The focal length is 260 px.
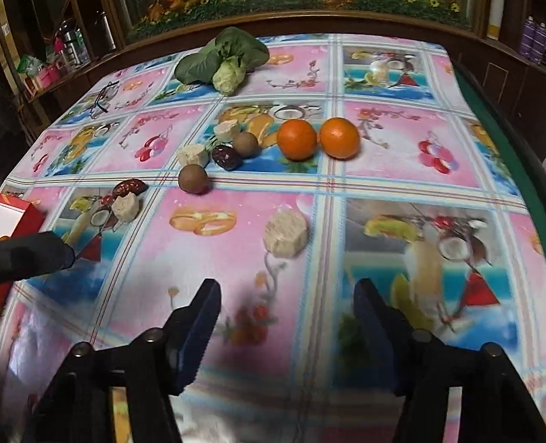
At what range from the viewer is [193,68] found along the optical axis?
0.303 m

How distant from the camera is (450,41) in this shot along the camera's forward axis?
0.689 m

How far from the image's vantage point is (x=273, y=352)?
0.121 m

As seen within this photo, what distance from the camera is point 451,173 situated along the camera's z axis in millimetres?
177

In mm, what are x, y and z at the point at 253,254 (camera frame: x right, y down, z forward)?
(-12, 20, 158)

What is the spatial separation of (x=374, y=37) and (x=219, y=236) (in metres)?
0.379

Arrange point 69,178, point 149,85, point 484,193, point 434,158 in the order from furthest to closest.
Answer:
point 149,85, point 69,178, point 434,158, point 484,193

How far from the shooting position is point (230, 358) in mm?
122

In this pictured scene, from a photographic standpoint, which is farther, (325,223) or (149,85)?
(149,85)

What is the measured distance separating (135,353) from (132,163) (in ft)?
0.727

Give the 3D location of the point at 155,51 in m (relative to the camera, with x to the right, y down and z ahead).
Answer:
(-0.580, -0.817, 0.990)

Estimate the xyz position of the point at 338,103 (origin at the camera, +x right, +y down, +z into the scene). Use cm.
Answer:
(6.9, -12.6, 25.5)

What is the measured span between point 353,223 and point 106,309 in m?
0.174

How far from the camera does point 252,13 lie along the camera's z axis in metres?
0.855

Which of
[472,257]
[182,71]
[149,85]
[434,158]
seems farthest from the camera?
[149,85]

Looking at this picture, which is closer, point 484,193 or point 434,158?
point 484,193

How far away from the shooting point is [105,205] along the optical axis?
0.205 metres

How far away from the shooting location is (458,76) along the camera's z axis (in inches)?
11.63

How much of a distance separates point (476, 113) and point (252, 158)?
0.915 feet

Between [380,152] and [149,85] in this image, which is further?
[149,85]

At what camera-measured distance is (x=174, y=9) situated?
0.851 m

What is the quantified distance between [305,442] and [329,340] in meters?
0.055

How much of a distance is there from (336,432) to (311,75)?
1.185 ft
